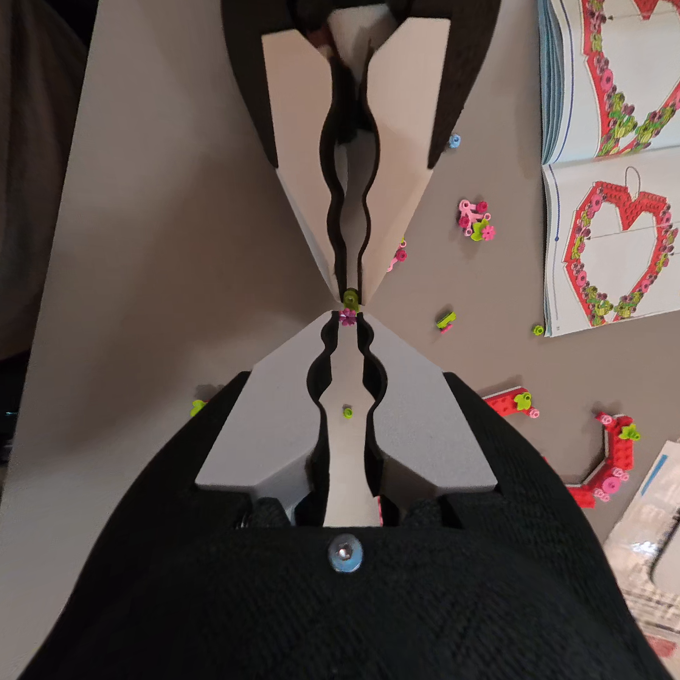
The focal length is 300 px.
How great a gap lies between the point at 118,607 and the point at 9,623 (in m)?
0.344

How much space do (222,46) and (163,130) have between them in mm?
59

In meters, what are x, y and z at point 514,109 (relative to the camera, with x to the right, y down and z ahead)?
(0.117, -0.154, 0.201)

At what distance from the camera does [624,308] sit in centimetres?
23.8

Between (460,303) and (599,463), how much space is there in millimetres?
206

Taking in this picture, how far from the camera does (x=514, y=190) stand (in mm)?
212

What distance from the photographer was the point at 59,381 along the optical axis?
208 millimetres

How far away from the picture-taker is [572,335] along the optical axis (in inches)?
9.45

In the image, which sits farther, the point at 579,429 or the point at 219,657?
the point at 579,429

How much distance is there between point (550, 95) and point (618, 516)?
36.6cm

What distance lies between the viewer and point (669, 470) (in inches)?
10.97

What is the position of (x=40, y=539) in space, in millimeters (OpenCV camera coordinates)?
(-220, 146, 229)

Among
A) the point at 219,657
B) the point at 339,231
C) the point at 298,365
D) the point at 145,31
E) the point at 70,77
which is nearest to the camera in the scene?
the point at 219,657

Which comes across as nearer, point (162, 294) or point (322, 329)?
point (322, 329)

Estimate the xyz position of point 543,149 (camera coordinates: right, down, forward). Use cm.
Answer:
(14.0, -13.1, 20.6)

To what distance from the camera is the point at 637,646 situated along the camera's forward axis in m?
0.042

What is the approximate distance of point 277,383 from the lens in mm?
92

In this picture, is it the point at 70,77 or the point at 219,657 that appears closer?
the point at 219,657

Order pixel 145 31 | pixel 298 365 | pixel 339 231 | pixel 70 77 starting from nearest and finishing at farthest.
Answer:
pixel 298 365 < pixel 339 231 < pixel 145 31 < pixel 70 77

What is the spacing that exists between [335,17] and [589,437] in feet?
1.105

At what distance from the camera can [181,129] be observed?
0.610 feet

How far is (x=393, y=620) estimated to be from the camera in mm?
42

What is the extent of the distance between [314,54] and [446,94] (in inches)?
1.88
